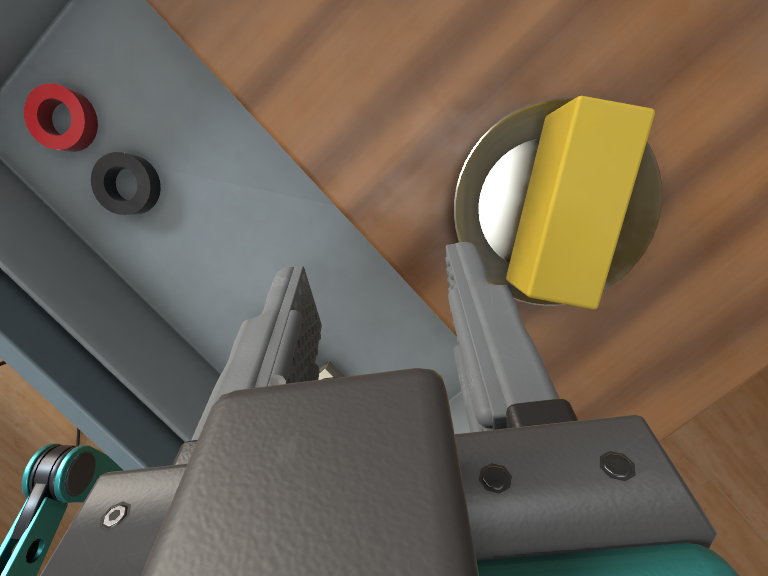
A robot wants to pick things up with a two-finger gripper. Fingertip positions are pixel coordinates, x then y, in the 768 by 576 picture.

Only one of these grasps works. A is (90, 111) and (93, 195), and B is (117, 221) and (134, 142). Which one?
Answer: B

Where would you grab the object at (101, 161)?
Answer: [[127, 143], [131, 225]]

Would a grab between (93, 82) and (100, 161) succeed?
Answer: No

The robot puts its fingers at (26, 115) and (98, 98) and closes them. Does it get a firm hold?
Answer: Yes

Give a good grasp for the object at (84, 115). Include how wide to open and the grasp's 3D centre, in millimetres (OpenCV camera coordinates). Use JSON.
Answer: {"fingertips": [[62, 161], [69, 76]], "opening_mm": 81, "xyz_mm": [-314, -166, 423]}

